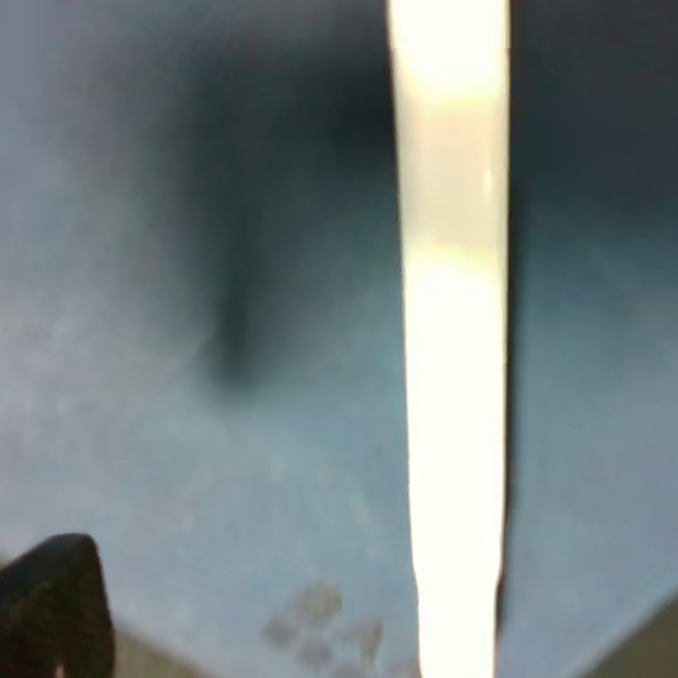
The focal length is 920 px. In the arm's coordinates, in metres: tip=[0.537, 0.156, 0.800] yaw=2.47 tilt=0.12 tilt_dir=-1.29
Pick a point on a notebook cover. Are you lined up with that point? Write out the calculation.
Notebook cover: pixel (183, 303)
Going straight down, the gripper lands at: (485, 482)
Error right in the picture ≈ -0.048 m
Error up in the picture ≈ 0.030 m
Picture right, in the arm's axes = (cos(yaw), sin(yaw)) = (cos(2.47), sin(2.47)) = (-0.783, 0.622)
Picture up, in the arm's axes = (-sin(yaw), cos(yaw)) = (-0.622, -0.783)
Move = error right * picture right + error up * picture up = -0.048 * (-0.783, 0.622) + 0.030 * (-0.622, -0.783) = (0.019, -0.053) m
Goal = tip + move = (0.537, 0.156) + (0.019, -0.053) = (0.556, 0.103) m
Distance to move = sqrt(0.019^2 + (-0.053)^2) = 0.056 m
Lined up (within 0.02 m)? 0.056 >= 0.02, so no
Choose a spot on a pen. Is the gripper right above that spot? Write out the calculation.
Pen: pixel (454, 380)
Going straight down, the gripper lands at: (485, 482)
Error right in the picture ≈ -0.005 m
Error up in the picture ≈ 0.019 m
Picture right, in the arm's axes = (cos(yaw), sin(yaw)) = (cos(2.47), sin(2.47)) = (-0.783, 0.622)
Picture up, in the arm's axes = (-sin(yaw), cos(yaw)) = (-0.622, -0.783)
Move = error right * picture right + error up * picture up = -0.005 * (-0.783, 0.622) + 0.019 * (-0.622, -0.783) = (-0.008, -0.018) m
Goal = tip + move = (0.537, 0.156) + (-0.008, -0.018) = (0.529, 0.138) m
Distance to move = sqrt((-0.008)^2 + (-0.018)^2) = 0.01970 m
Lined up (within 0.02 m)? 0.01970 < 0.02, so yes
